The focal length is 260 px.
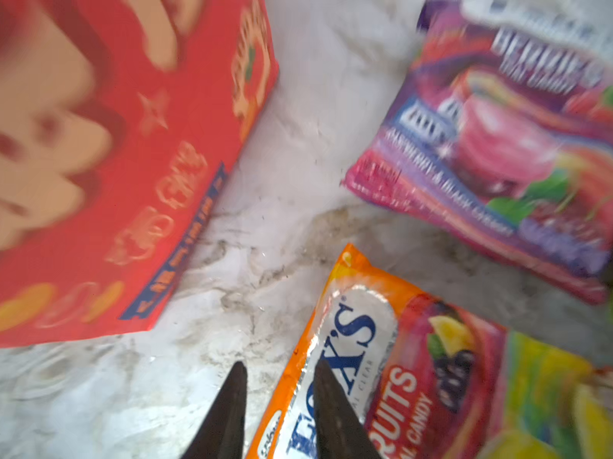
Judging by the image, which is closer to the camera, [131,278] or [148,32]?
[148,32]

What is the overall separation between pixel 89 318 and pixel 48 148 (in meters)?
0.084

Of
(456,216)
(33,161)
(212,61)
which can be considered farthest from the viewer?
(456,216)

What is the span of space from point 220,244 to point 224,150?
6.1 centimetres

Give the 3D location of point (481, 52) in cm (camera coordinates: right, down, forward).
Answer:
(9.2, -8.9, 14.7)

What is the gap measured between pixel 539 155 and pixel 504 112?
0.026m

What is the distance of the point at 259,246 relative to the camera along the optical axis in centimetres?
17.0

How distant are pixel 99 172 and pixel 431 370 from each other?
0.143m

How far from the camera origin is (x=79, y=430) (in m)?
0.151

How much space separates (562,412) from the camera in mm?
106

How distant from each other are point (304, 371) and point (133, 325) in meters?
0.102

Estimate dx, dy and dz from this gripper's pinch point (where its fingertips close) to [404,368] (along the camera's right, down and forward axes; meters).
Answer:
(0.053, 0.007, 0.024)

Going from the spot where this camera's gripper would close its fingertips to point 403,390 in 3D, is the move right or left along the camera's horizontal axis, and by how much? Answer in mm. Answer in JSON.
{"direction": "right", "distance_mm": 52}

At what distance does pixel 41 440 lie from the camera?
15.0 centimetres

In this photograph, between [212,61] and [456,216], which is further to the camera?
[456,216]

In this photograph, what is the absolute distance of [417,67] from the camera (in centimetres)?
15.3

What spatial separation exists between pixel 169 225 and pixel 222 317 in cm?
7.0

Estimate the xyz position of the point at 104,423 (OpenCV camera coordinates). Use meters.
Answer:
(-0.129, 0.116, 0.151)

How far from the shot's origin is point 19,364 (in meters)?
0.161

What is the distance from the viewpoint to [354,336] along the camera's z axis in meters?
0.125

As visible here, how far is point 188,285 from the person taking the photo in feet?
0.547

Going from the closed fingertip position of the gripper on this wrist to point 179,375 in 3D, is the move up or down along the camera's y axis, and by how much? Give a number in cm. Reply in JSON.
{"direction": "down", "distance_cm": 3.7}

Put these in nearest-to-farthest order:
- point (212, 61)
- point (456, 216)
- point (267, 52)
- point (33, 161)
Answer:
point (33, 161) → point (212, 61) → point (456, 216) → point (267, 52)

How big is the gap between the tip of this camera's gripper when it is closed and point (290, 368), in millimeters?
51

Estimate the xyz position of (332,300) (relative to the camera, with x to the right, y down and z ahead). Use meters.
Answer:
(0.012, 0.034, 0.133)

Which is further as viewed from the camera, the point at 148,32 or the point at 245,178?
the point at 245,178

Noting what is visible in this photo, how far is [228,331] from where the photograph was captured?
159mm
